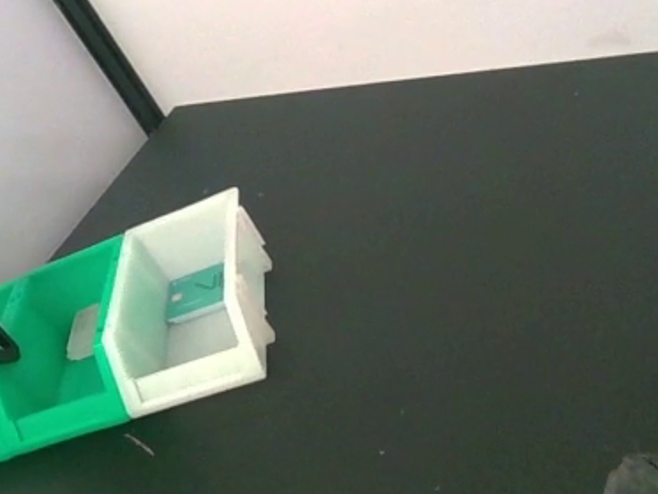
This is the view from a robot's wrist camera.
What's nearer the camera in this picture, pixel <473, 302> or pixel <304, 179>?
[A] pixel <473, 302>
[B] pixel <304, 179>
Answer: A
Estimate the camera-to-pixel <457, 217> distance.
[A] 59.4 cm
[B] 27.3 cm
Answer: A
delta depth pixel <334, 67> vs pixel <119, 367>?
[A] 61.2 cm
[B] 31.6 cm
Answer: B
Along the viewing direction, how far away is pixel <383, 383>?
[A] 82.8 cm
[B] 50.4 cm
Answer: B
